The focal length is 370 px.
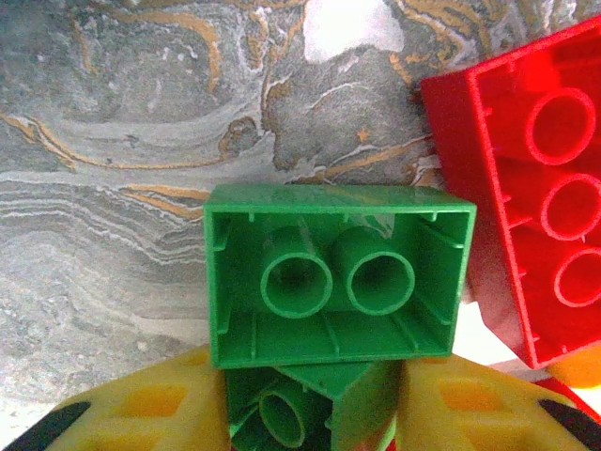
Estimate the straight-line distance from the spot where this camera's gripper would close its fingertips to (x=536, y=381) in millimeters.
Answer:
71

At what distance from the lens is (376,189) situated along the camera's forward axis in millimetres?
77

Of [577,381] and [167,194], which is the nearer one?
[167,194]

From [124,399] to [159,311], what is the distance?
1.04 inches

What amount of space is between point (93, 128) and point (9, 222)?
0.028m

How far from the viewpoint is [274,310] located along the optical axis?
68mm

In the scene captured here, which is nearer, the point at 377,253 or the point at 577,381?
the point at 377,253

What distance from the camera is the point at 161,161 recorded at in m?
0.080

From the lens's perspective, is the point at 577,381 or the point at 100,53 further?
the point at 577,381

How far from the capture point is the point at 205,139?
0.079 metres

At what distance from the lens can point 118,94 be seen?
0.075m

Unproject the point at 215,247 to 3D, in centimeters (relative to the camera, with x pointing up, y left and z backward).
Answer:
(-0.4, 1.5, -6.2)

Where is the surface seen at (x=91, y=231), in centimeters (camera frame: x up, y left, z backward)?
(-0.1, 4.8, -8.2)

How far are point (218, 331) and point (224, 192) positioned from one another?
26 mm

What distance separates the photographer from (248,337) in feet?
0.245

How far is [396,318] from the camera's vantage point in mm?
80

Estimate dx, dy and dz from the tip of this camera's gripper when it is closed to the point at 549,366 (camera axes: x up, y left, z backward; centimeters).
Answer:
(-0.6, -7.1, -1.4)

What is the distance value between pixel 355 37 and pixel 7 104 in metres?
0.072

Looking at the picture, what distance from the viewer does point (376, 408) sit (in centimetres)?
7.6

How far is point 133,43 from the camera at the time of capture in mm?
73

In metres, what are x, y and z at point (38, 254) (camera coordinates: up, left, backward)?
(-0.006, 0.060, -0.082)

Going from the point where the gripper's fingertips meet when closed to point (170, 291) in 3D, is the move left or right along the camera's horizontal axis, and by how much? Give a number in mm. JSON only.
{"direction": "left", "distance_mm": 34}

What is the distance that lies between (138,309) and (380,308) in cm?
5.8

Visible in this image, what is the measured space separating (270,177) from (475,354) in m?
0.077
